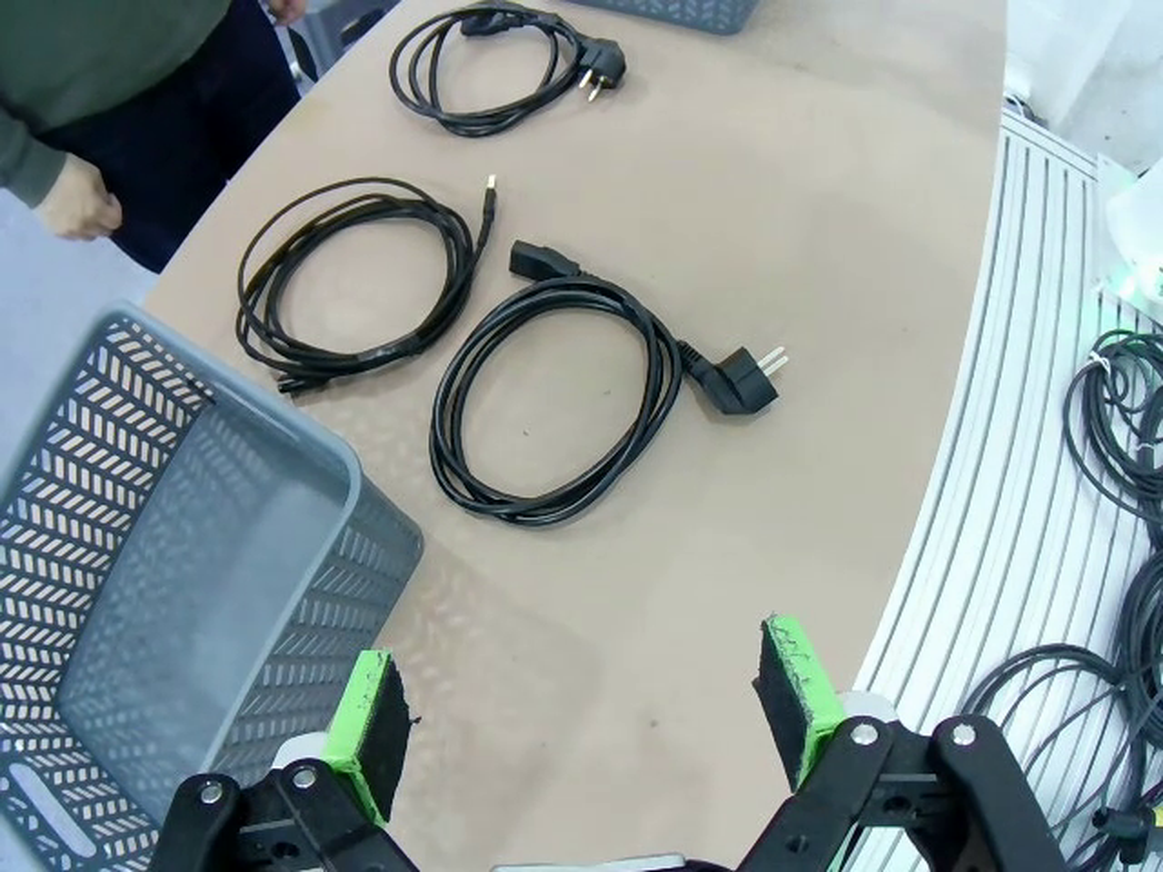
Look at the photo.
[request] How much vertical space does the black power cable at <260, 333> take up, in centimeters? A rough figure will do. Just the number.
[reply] 2
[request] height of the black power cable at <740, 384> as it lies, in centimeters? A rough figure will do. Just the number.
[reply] 3
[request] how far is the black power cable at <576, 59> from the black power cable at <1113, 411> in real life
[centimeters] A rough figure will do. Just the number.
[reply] 61
